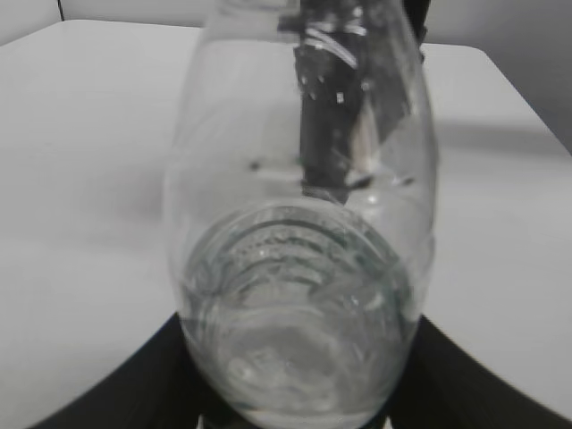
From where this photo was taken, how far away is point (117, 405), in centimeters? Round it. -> about 7 centimeters
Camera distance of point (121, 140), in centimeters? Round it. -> about 31 centimeters
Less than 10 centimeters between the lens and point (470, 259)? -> no
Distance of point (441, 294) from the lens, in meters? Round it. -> about 0.22 meters
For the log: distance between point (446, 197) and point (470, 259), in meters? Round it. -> about 0.06 meters
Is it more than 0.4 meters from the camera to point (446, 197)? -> no
